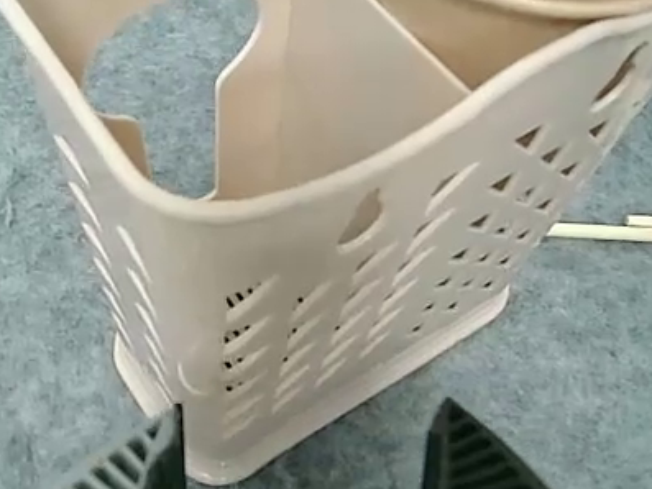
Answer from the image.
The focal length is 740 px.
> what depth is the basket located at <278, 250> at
roughly 121 mm
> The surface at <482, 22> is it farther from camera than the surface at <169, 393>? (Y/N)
N
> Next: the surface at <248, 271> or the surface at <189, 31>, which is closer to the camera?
the surface at <248, 271>
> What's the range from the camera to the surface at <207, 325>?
roughly 137 mm
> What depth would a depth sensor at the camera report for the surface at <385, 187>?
roughly 128 mm
